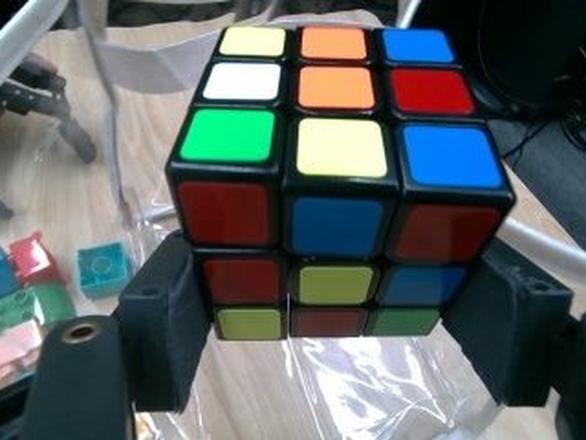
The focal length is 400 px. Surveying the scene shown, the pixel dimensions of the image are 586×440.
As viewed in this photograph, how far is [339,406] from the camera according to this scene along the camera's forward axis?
27.2 centimetres

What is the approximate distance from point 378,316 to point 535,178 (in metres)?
1.59

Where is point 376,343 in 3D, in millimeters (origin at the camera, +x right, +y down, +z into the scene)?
(63, 94, 301)

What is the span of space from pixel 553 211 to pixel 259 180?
155.3cm

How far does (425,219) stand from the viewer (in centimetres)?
6.5

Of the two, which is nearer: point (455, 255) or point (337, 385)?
point (455, 255)

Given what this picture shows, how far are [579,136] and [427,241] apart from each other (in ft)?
6.33

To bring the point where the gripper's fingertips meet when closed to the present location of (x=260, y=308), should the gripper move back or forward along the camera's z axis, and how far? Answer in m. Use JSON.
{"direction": "back", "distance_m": 0.025}

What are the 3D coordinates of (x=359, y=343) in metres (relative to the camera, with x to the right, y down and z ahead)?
(0.050, 0.093, 0.300)

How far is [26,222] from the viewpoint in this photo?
320 mm

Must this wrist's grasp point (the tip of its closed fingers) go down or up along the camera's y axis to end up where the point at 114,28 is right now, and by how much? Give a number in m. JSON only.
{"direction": "up", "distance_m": 0.092}

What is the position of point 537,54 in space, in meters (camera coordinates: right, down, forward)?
(0.848, -0.575, 1.372)

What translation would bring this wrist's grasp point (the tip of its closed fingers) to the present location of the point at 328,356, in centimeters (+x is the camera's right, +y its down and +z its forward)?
(1.8, 9.3, 17.9)

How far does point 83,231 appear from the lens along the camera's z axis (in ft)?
1.06

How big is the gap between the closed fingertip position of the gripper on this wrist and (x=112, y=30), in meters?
0.15

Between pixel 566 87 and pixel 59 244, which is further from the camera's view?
pixel 566 87

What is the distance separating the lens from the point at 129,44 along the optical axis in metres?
0.18

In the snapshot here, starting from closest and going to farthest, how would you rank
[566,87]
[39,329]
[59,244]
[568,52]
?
[39,329] < [59,244] < [568,52] < [566,87]

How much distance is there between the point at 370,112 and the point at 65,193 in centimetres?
34.3

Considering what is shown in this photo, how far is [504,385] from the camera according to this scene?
0.230 ft

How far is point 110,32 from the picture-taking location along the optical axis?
0.589ft

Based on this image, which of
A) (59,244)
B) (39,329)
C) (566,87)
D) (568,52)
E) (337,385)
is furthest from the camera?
(566,87)

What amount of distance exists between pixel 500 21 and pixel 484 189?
1.65 metres

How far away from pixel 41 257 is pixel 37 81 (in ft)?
0.51

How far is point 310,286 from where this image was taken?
8.1 cm

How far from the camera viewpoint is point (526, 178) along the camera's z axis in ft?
4.65

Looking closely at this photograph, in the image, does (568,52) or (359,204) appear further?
(568,52)
